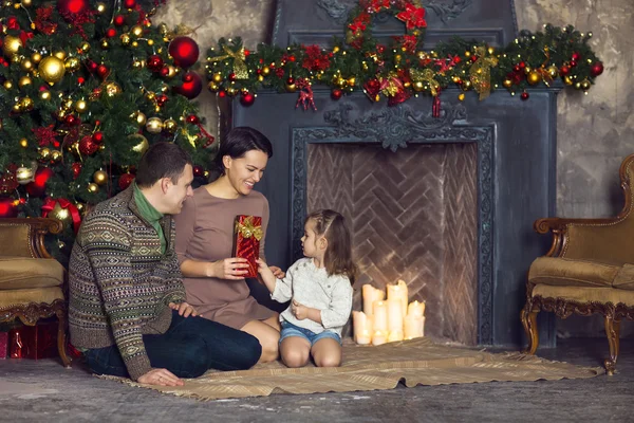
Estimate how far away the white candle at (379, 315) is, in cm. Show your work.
Edges: (380, 300), (380, 331)
Actual size ~ 17.4 cm
Size in pixels = 331 - 300 = 31 px
Focal length ~ 950 px
Distance = focal length * actual size / size in pixels = 950 * 17.4 / 31 = 533.2 cm
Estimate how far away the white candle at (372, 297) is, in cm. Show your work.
Edges: (370, 284), (370, 315)
Actual size ~ 18.5 cm
Size in pixels = 315 - 284 = 31 px
Distance = focal length * actual size / size in pixels = 950 * 18.5 / 31 = 566.9 cm
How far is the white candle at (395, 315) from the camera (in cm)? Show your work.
Edges: (394, 300), (395, 331)
Actual size ~ 18.1 cm
Size in pixels = sqrt((395 - 394)**2 + (331 - 300)**2) = 31 px
Distance = focal length * actual size / size in pixels = 950 * 18.1 / 31 = 554.7 cm
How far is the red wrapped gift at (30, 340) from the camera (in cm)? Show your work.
Edges: (8, 340), (56, 340)
Actual size ~ 24.4 cm
Size in pixels = 56 - 8 = 48 px
Distance = focal length * actual size / size in pixels = 950 * 24.4 / 48 = 482.9 cm
